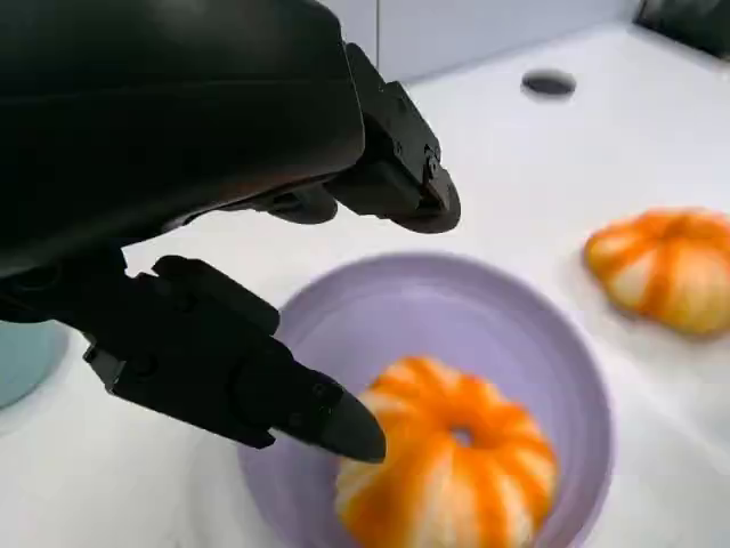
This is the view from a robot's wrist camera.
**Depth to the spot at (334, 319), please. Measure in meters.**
0.295 m

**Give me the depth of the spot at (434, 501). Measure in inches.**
7.1 in

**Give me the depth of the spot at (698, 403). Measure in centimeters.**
25.3 cm

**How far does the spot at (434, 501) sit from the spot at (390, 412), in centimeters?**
4.3 cm

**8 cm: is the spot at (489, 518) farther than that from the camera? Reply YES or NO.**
YES

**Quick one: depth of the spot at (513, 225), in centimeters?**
34.3 cm

